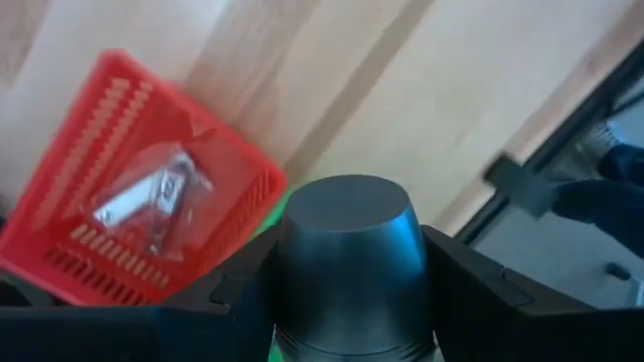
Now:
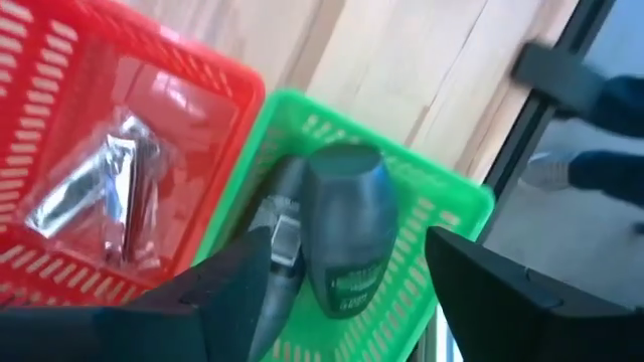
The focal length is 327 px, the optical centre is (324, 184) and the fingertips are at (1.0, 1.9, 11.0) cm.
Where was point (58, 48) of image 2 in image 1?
[134, 107]
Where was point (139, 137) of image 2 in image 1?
[187, 170]
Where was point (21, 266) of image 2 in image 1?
[86, 243]
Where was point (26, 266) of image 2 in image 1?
[90, 243]
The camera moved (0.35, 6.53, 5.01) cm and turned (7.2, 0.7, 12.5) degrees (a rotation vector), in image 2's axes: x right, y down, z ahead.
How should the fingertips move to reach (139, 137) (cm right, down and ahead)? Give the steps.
Match in image 1: (187, 170)
Lens distortion: small
Corrected for the turn = (187, 170) rotated by (-7.2, -0.7, -12.5) degrees = (186, 242)
Disparity in y = 242 - 137 = 105 px
Pixels from centre = 242 - 184 = 58 px
Depth = (focal length * move down - pixels from centre * move ahead) / disparity = (327 * 6.53 - 58 * 5.01) / 105 = (2135.31 - 290.58) / 105 = 1844.73 / 105 = 17.6 cm
Right of the camera = (x - centre x) * depth / focal length = (139 - 324) * 17.6 / 327 = -10.0 cm
Down from the camera = (y - centre y) * depth / focal length = (137 - 184) * 17.6 / 327 = -2.5 cm
Offset = (right, down, depth) - fingertips = (-10.0, -2.5, 17.6) - (1.0, 1.9, 11.0) = (-11.0, -4.4, 6.6) cm
If I closed now, would that point be between the fingertips? no
